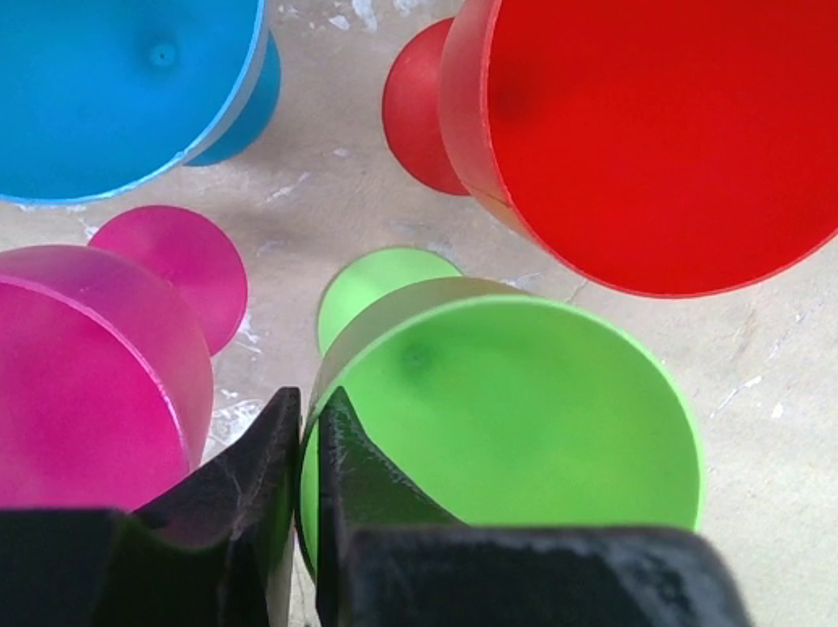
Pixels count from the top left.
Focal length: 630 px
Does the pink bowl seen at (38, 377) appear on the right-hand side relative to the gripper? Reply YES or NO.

NO

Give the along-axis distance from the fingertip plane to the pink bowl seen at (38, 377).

around 2.9 centimetres

